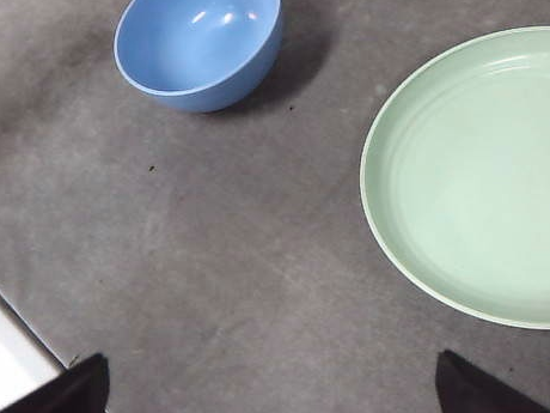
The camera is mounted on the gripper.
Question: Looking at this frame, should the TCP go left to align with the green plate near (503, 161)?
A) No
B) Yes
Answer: A)

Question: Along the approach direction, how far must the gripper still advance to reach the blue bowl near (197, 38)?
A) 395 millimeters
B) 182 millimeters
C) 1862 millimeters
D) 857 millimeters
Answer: A)

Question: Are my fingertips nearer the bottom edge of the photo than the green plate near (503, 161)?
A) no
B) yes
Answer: B)

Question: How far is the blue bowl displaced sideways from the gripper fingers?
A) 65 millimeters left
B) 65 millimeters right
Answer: A)

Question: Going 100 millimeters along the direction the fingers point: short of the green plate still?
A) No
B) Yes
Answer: B)

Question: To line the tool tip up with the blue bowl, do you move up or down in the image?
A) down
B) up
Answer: B)

